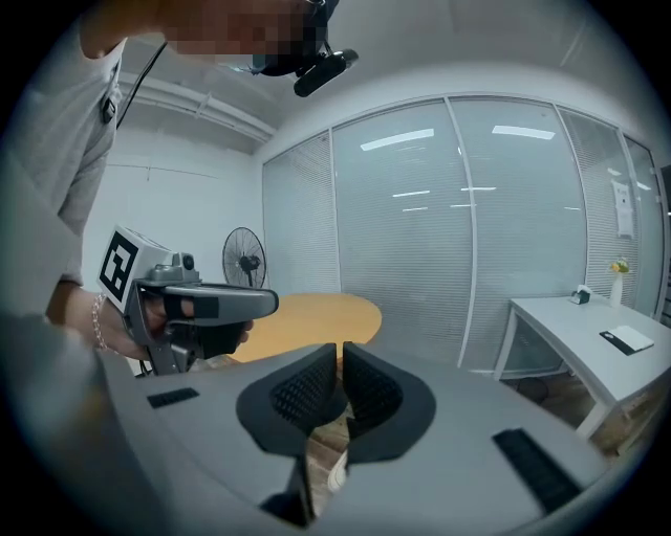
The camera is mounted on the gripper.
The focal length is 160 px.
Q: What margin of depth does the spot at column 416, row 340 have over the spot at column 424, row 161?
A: 0.23 m.
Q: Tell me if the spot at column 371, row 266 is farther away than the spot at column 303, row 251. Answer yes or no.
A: No.
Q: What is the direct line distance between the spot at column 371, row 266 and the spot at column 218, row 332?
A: 1.25 m.
